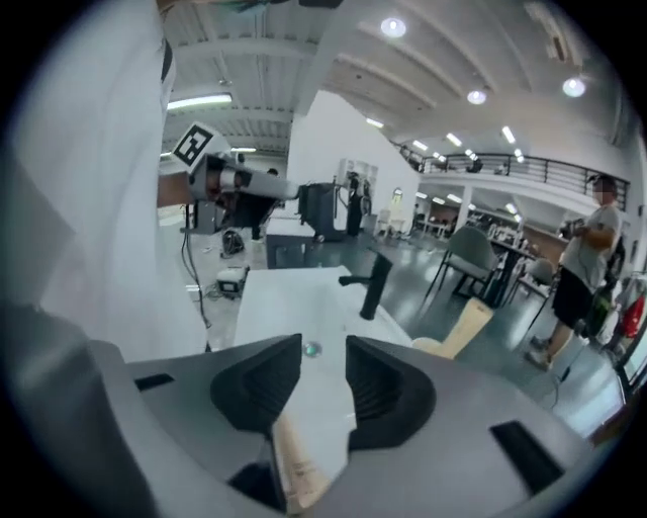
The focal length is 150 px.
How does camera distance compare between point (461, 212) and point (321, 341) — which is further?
point (461, 212)

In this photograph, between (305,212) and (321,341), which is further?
(305,212)

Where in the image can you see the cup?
(460, 329)

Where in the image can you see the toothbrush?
(294, 466)

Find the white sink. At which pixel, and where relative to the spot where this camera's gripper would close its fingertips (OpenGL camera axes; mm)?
[288,305], offset (-108, -81, -338)

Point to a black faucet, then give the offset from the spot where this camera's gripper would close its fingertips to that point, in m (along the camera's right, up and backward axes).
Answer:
[374,284], offset (0.125, -0.006, -0.256)

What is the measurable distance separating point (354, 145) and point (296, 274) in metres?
4.029

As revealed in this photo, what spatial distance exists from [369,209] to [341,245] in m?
1.214

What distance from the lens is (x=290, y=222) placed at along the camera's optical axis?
1715mm

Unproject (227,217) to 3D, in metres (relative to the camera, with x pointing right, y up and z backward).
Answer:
(-0.163, 0.073, -0.221)

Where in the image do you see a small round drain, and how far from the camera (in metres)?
(311, 349), 0.318 metres

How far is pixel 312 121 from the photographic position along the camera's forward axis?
8.082 ft

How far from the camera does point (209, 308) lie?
1.303m

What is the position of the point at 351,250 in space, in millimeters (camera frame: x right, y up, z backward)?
(439, 189, -2670)

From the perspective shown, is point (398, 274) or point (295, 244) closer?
point (295, 244)

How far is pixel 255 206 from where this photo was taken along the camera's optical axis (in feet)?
0.750

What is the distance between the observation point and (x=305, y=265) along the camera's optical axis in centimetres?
138.3

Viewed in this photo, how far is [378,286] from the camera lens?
36.3cm

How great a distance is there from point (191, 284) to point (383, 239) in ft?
13.038

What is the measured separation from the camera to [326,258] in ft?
7.172

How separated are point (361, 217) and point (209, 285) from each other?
3.102 m

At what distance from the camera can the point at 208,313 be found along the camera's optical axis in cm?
124.5
